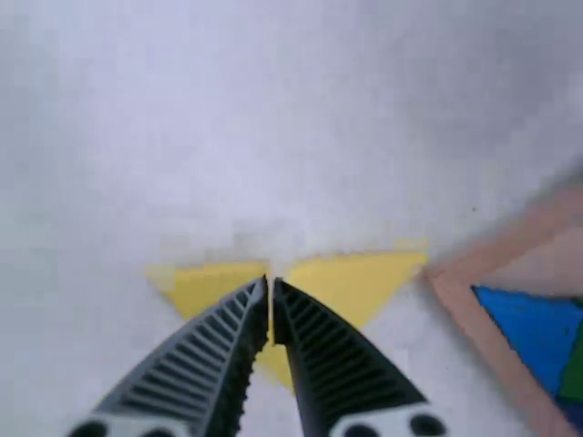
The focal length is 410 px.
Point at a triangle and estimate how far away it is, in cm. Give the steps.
Position in the image: (539, 327)
Endpoints: (510, 344), (568, 299)
Apparent size = √((568 − 510)² + (344 − 299)²) = 73 px
True size ≈ 2.3 cm
Depth = focal length × true size / apparent size = 410 × 2.3 / 73 = 12.9 cm
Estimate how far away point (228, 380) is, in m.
0.09
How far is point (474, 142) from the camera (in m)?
0.12
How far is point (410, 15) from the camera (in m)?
0.12
